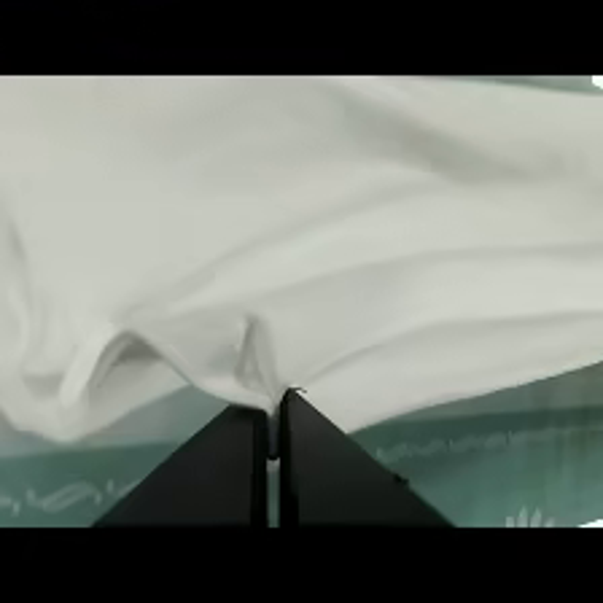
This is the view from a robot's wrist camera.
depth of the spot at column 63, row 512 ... 280 millimetres
